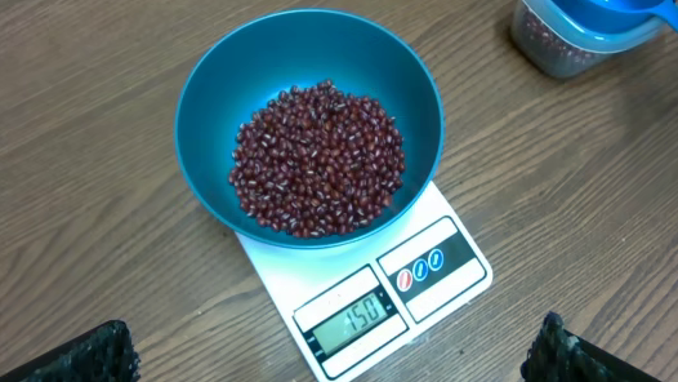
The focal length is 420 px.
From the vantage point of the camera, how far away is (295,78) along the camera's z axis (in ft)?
1.095

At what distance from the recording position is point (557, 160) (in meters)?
0.368

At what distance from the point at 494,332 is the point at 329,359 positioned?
0.128 metres

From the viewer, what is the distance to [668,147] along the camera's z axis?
1.226 ft

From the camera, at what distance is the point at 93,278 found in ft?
1.080

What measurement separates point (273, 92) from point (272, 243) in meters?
0.147

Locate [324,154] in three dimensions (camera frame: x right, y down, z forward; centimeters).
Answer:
(-1.1, -2.6, 30.2)

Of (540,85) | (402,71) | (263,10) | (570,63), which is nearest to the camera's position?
(402,71)

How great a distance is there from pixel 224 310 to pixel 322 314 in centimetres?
7.9

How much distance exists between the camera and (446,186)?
14.15 inches

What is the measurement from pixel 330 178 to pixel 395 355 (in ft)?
0.462

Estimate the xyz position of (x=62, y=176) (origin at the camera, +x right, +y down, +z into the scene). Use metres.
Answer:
(-0.240, -0.013, 0.361)

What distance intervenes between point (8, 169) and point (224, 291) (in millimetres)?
224

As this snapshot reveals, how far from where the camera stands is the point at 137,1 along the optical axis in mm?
430

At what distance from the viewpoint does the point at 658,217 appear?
35.1 cm

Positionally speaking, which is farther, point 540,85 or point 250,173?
point 540,85

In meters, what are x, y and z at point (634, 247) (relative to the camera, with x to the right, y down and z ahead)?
(0.244, 0.046, 0.341)

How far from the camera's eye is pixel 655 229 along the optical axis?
0.347 metres

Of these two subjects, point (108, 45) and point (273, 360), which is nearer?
point (273, 360)

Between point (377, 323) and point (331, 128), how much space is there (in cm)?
14.7

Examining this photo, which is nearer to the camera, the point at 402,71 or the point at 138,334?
the point at 402,71

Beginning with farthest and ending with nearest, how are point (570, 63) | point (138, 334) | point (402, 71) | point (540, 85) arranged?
point (540, 85), point (570, 63), point (138, 334), point (402, 71)

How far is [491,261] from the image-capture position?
33.7 cm
